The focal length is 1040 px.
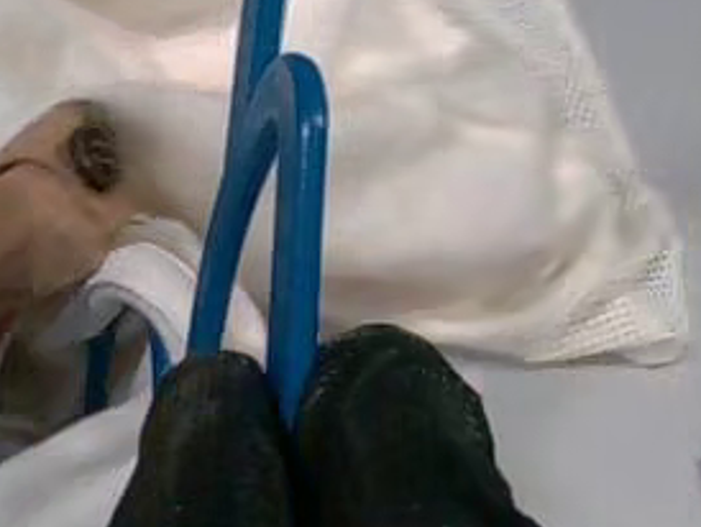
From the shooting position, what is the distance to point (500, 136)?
0.294 m

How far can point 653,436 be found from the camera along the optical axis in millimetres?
267

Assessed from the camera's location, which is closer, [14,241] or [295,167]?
[295,167]

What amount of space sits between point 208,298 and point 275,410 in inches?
1.74

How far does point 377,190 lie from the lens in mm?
259

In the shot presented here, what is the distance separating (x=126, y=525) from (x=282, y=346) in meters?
0.028

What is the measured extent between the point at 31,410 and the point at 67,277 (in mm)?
34

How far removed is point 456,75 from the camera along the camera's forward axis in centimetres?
30.3

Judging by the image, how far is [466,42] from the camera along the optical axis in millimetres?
320

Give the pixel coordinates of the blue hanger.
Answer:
(303, 190)

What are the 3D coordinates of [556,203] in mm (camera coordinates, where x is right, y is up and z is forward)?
(54, 16, 287)

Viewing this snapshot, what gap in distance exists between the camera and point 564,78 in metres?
0.339

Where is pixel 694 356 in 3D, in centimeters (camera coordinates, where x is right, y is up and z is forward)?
(9.0, -2.5, 28.7)

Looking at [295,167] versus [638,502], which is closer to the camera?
[295,167]

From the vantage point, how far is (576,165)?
0.305 meters

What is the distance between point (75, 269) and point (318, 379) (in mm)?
93

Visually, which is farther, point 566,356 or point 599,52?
point 599,52

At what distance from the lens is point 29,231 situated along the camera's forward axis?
0.166 metres
